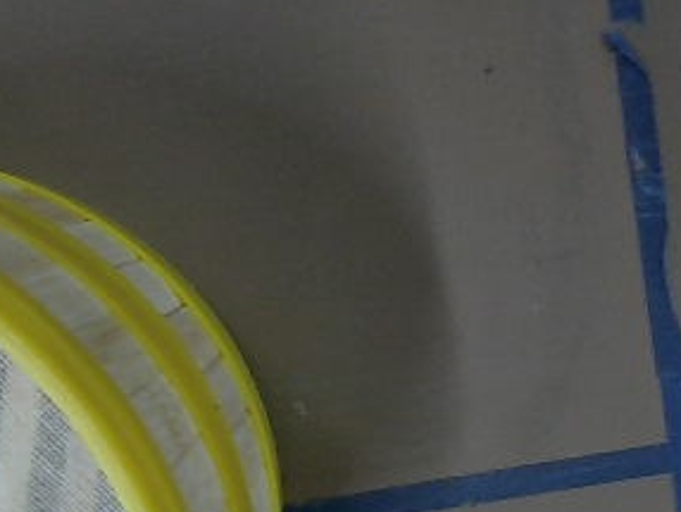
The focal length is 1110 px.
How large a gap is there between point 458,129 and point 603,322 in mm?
74

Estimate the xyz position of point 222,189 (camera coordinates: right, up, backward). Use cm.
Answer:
(-3.5, 2.0, -34.2)

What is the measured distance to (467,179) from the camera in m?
0.336

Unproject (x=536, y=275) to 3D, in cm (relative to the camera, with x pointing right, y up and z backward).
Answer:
(6.0, -0.6, -33.7)

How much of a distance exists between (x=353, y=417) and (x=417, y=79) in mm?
106

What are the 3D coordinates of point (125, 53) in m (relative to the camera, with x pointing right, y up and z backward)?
(-0.063, 0.059, -0.340)

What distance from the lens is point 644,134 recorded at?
0.330m

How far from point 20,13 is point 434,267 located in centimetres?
14.2

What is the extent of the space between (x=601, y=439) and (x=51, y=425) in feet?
0.550

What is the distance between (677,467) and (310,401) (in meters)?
0.118

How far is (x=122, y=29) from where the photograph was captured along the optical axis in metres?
0.340

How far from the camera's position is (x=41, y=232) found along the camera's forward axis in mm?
282

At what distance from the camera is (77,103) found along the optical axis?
34.3 cm

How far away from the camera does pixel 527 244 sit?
336 mm

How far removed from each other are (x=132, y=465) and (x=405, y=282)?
13.4cm

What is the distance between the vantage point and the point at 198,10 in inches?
13.30

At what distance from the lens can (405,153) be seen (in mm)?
337

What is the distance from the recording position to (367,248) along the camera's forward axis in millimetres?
340
